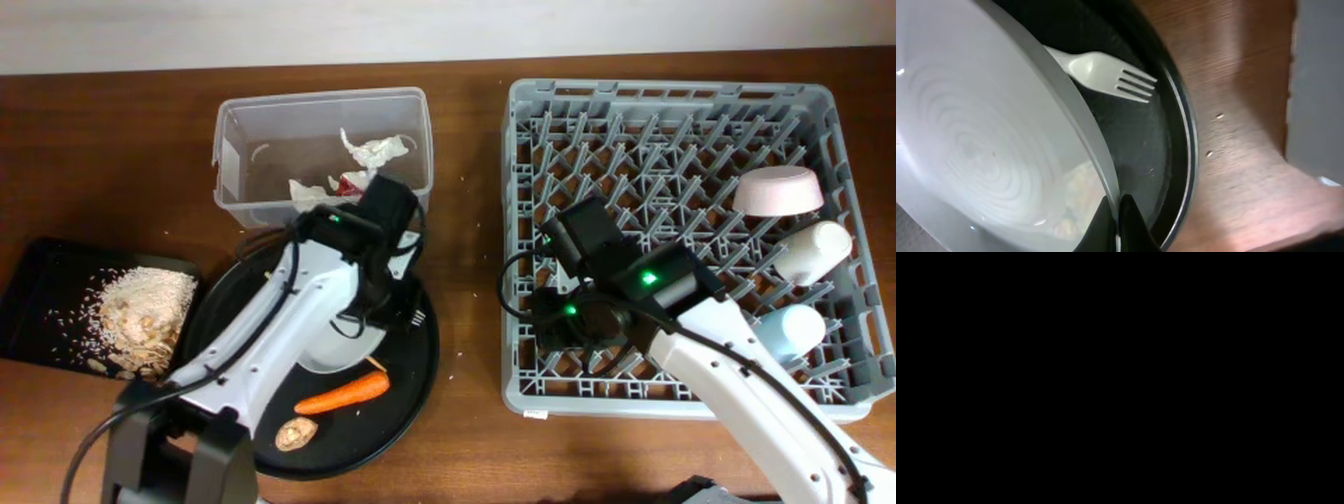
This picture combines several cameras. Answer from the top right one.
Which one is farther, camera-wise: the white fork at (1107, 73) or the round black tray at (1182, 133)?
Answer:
the round black tray
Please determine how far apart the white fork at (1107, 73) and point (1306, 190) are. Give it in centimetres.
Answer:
24.1 centimetres
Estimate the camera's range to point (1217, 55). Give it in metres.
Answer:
0.168 metres
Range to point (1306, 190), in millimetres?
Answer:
234 millimetres
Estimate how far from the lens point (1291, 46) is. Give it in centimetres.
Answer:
17.1 centimetres
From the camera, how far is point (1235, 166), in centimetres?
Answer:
21.1 centimetres
